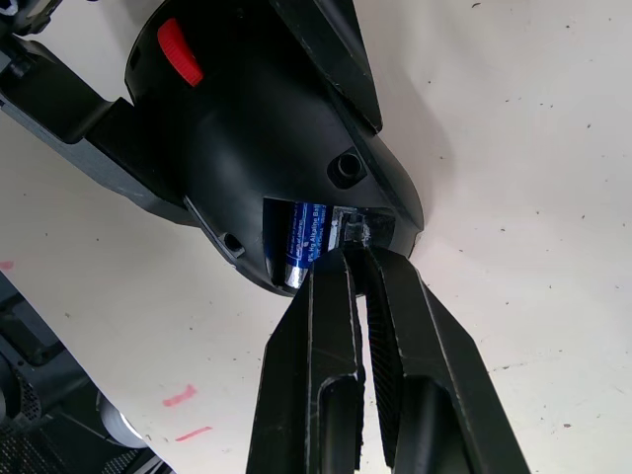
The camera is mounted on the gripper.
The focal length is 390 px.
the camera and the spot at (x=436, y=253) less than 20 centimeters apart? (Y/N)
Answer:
Y
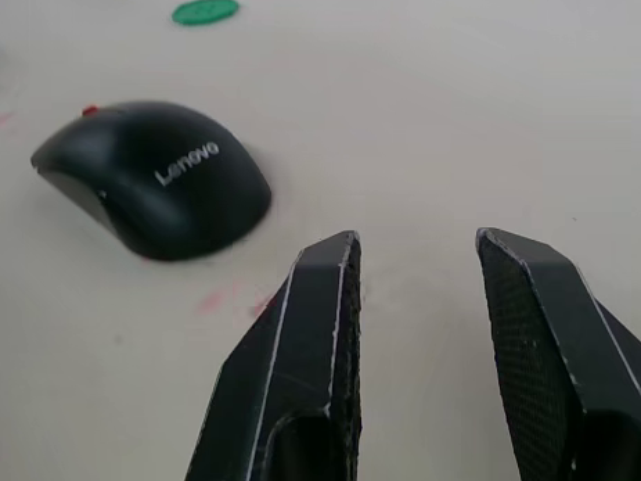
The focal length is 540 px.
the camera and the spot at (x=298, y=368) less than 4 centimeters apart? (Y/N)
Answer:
N
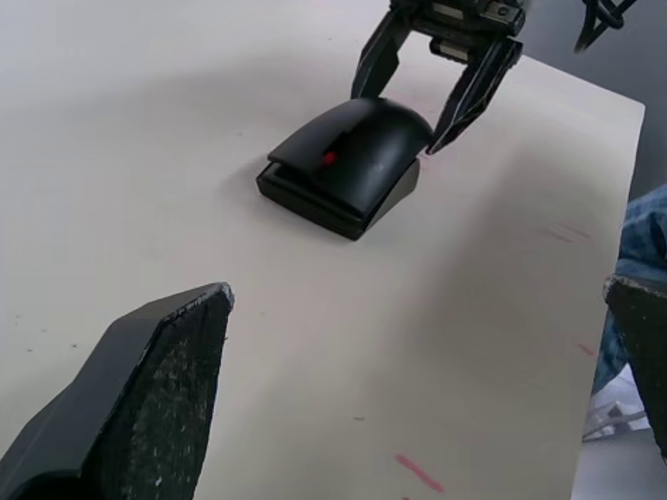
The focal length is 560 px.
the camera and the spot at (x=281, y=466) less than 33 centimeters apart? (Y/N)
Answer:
Y
